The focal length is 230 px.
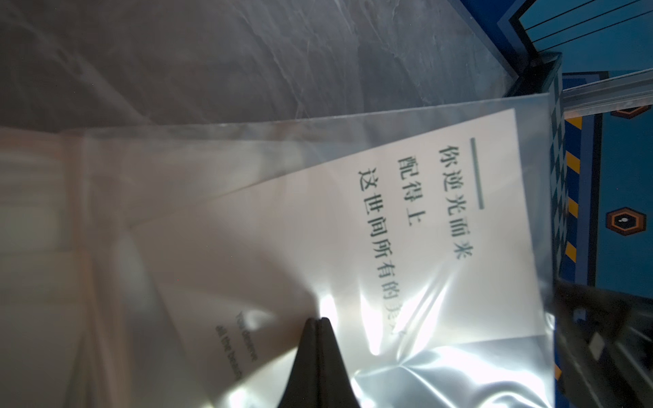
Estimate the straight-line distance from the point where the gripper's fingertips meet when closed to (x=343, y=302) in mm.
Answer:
15

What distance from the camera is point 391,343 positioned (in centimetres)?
11.5

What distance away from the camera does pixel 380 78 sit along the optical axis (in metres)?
0.158

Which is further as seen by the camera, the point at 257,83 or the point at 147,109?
the point at 257,83

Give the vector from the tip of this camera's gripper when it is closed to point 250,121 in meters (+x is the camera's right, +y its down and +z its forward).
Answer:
(-0.032, -0.084, 0.009)

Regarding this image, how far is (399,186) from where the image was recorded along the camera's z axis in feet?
0.326

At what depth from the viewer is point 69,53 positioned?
0.231ft

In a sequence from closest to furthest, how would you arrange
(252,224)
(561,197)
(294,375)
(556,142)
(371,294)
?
(294,375), (252,224), (371,294), (556,142), (561,197)

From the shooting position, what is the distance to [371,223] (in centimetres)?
10.1

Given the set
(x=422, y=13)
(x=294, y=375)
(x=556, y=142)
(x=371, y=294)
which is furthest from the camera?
(x=556, y=142)

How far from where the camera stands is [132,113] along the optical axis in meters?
0.080

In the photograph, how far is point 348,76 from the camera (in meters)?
0.139

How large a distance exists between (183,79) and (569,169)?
0.683m

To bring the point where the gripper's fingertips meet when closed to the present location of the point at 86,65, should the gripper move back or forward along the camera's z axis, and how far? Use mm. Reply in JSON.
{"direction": "back", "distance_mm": 22}

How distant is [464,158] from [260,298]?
9.6 centimetres

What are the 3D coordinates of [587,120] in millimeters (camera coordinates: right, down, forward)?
(535, -150, 455)

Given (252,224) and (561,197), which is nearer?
(252,224)

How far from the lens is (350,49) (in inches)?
5.50

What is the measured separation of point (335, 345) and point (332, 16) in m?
0.154

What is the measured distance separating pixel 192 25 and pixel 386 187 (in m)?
0.099

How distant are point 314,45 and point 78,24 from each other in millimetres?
94

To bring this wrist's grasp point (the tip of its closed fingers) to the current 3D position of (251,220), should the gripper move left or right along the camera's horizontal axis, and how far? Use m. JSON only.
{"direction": "left", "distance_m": 0.026}

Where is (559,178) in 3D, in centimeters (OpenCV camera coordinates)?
(39.2, -3.3, 37.2)

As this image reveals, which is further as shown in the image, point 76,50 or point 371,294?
point 371,294

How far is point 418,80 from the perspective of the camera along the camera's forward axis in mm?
186

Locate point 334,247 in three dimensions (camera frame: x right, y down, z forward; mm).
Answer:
(6, 19, 99)

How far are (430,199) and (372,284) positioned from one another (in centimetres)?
4.4
